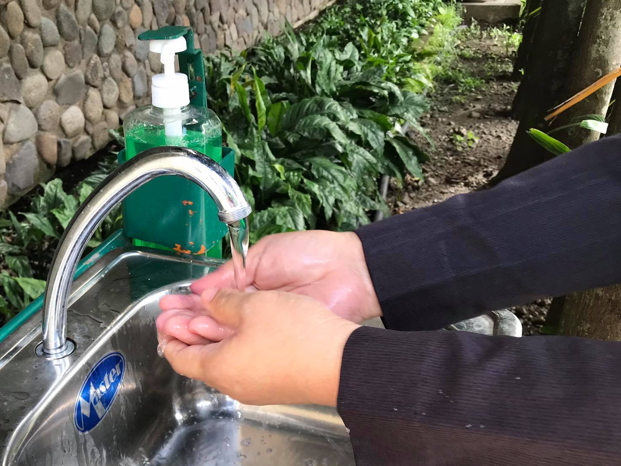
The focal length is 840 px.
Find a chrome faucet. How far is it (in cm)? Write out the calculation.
Location: (112, 199)
Edge pixels: (37, 347), (204, 155)
Apparent span = sqrt((204 - 37)**2 + (347 - 155)**2) = 254 px
Actual span ~ 20.8 cm
Depth = focal length * actual span / apparent span = 840 * 20.8 / 254 = 68.8 cm
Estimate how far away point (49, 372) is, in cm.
76.8
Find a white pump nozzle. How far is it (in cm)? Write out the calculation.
Location: (169, 78)
Edge pixels: (168, 39), (171, 108)
Apparent span = sqrt((171 - 168)**2 + (108 - 39)**2) = 69 px
Actual span ~ 6.6 cm
Depth = focal length * actual span / apparent span = 840 * 6.6 / 69 = 80.3 cm
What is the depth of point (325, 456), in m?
0.880
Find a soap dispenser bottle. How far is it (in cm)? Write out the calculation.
Location: (172, 111)
Edge pixels: (159, 38), (179, 146)
Apparent span = sqrt((179 - 159)**2 + (146 - 38)**2) = 110 px
Actual span ~ 11.6 cm
Depth = focal length * actual span / apparent span = 840 * 11.6 / 110 = 88.6 cm
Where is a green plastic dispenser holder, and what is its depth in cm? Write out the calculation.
Location: (178, 196)
Edge pixels: (174, 251), (185, 27)
Apparent span = sqrt((185 - 174)**2 + (251 - 27)**2) = 224 px
Actual span ~ 24.7 cm
Depth = focal length * actual span / apparent span = 840 * 24.7 / 224 = 92.6 cm
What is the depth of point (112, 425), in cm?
83.8
